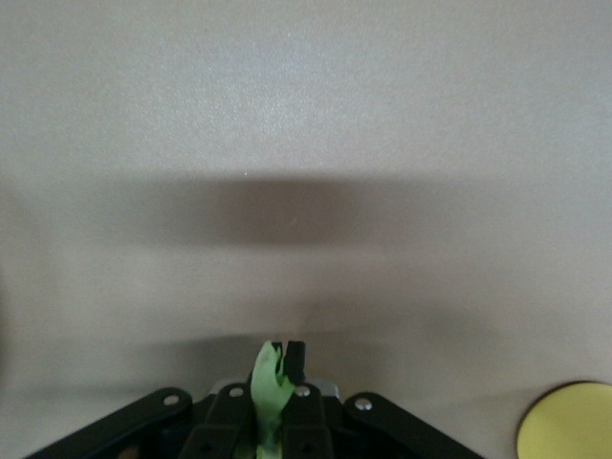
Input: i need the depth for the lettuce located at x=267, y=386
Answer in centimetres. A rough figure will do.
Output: 12 centimetres.
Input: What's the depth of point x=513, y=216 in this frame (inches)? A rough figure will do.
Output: 6 inches.
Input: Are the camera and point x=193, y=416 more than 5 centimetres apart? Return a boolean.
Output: True
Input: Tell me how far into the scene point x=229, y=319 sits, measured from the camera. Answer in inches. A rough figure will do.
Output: 6 inches.
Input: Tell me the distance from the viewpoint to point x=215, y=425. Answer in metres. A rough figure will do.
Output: 0.10 metres.
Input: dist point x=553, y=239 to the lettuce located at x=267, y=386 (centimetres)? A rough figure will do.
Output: 14 centimetres.
